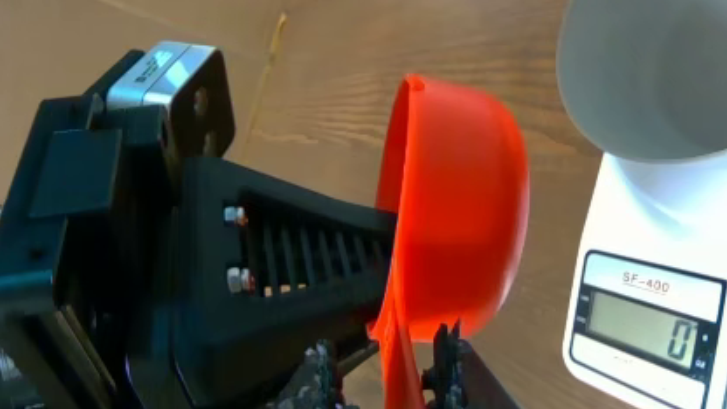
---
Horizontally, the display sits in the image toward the right.
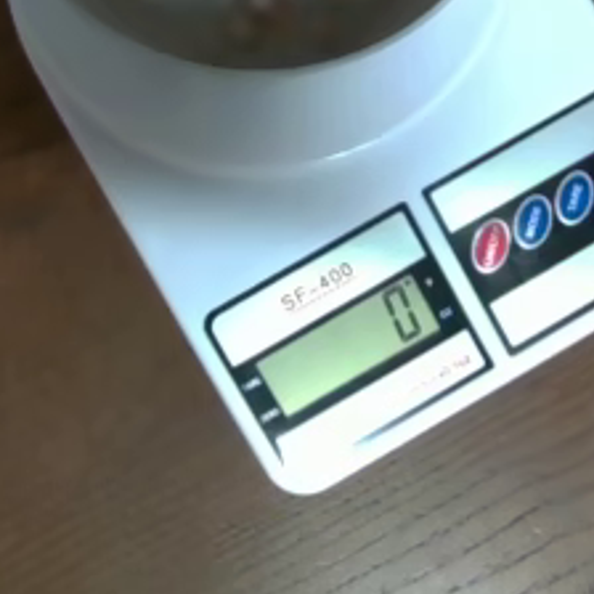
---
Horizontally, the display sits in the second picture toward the right.
